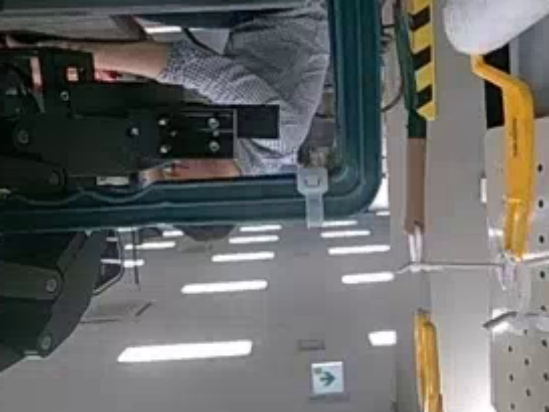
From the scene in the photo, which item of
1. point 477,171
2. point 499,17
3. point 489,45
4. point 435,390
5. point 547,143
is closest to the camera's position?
point 499,17

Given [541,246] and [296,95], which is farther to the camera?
[296,95]

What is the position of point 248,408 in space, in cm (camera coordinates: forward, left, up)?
(320.4, 18.6, -149.0)

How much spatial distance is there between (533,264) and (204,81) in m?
0.818

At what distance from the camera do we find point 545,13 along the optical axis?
0.190 meters

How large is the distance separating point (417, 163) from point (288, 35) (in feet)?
3.081

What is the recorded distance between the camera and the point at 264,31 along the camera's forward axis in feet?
4.044

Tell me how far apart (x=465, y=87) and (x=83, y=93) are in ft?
6.735

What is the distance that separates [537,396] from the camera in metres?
0.359

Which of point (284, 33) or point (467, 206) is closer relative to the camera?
point (284, 33)

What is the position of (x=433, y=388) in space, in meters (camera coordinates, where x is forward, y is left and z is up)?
(0.386, -0.145, -0.167)

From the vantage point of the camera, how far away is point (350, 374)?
334.3 centimetres

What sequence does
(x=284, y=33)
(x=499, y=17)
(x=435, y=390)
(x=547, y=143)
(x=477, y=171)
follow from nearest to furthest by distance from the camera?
(x=499, y=17), (x=547, y=143), (x=435, y=390), (x=284, y=33), (x=477, y=171)

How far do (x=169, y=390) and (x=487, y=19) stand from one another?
3.749m

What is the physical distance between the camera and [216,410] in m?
3.233

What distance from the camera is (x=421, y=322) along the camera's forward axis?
0.392m

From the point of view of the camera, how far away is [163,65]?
3.122 ft

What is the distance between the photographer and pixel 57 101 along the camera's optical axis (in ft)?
0.921

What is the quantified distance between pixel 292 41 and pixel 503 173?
94.9 cm

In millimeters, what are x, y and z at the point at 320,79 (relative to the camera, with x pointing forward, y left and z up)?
(1283, -139, 376)

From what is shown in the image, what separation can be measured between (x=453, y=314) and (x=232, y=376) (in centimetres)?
208.0

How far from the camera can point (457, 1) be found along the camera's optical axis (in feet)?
0.738
